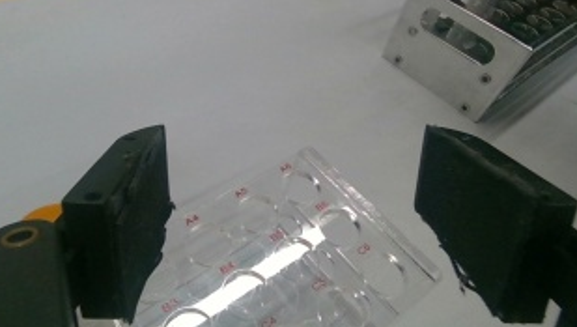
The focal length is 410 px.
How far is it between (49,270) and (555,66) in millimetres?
485

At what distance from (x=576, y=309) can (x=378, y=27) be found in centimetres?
38.3

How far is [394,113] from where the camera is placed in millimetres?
333

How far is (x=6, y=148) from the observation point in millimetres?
240

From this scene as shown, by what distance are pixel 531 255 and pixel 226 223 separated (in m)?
0.11

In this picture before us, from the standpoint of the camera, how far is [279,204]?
172 mm

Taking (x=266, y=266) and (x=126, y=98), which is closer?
(x=266, y=266)

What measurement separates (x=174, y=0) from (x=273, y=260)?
312 mm

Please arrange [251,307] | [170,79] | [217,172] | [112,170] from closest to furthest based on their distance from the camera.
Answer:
[112,170] → [251,307] → [217,172] → [170,79]

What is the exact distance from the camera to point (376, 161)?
0.971 feet

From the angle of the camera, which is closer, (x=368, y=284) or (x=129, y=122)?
(x=368, y=284)

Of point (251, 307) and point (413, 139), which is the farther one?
point (413, 139)

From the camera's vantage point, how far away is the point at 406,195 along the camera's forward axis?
28.1 cm

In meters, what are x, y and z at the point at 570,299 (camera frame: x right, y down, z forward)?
(0.045, 0.022, 0.070)

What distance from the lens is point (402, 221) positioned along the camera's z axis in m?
0.27

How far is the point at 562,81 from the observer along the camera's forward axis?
0.41 m

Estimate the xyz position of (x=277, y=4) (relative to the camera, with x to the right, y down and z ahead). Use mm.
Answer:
(-12, -161, 405)

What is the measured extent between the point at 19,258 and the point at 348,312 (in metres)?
0.12

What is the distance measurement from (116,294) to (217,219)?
3.56 inches

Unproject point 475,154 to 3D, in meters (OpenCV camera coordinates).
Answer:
(0.039, -0.002, 0.089)

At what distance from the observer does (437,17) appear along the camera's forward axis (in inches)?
13.07

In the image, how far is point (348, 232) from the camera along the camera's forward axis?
0.557 ft

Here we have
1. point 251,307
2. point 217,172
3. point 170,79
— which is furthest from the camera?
point 170,79
